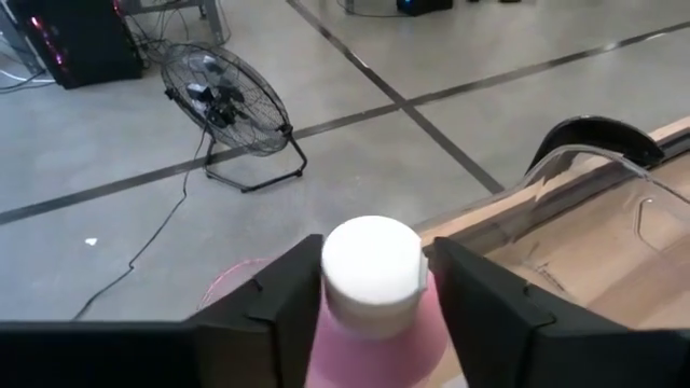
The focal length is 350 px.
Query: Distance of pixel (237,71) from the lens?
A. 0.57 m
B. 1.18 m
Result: B
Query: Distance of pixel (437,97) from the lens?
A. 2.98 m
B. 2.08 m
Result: B
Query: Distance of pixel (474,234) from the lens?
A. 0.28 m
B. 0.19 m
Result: A
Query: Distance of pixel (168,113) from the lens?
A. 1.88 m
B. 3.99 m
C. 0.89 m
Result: A
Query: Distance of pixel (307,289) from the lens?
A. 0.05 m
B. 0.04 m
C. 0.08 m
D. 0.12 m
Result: C
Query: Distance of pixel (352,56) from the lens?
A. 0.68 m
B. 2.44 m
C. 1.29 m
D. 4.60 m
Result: B
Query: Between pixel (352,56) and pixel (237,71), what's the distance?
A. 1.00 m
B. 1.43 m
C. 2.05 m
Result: B
